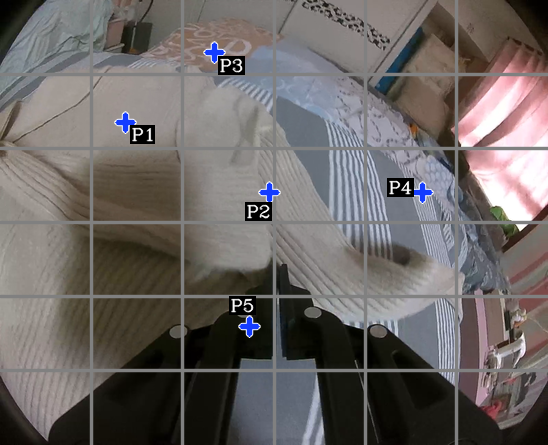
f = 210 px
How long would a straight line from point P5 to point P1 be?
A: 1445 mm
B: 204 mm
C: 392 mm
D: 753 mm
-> B
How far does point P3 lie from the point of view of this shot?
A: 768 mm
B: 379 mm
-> A
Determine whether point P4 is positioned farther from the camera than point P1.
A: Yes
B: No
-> A
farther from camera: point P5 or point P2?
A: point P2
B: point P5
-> A
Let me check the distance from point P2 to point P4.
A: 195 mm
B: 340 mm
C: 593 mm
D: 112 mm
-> B
